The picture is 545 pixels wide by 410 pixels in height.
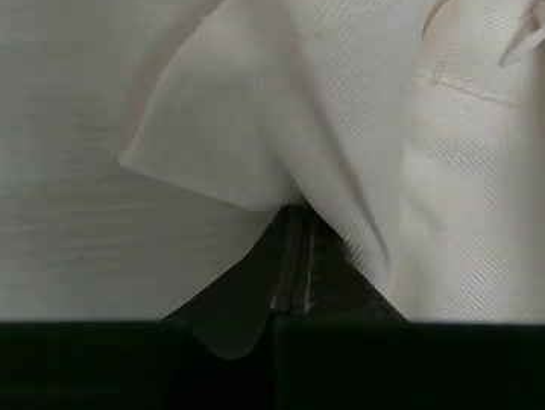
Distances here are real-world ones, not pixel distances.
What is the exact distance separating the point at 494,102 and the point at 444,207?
0.089 feet

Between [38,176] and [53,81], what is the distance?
0.02m

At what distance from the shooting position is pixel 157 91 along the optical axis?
0.386 ft

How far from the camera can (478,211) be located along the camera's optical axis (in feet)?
0.46

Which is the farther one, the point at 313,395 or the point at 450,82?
the point at 450,82

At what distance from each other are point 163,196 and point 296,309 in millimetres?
57

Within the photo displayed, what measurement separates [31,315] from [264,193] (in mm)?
64

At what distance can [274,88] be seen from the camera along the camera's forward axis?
0.11 m

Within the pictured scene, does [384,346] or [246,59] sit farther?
[246,59]

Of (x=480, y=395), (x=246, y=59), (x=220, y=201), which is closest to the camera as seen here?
(x=480, y=395)

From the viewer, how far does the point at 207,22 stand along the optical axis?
0.367 ft

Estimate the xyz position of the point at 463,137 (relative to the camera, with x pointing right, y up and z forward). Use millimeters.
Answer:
(44, 15, 132)

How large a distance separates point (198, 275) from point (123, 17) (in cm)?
6.5

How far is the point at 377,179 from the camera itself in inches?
4.78

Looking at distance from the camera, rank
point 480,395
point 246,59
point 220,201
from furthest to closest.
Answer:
point 220,201 > point 246,59 > point 480,395

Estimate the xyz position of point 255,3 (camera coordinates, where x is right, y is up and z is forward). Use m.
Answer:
(-0.003, 0.037, 0.107)

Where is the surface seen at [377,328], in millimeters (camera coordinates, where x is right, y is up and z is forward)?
(6, -7, 35)

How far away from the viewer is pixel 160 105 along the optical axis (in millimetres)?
118

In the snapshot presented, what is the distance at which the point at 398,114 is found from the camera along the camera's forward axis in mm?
121

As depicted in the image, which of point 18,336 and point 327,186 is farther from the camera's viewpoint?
point 327,186

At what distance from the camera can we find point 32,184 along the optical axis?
0.13 metres

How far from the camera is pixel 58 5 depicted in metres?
0.11
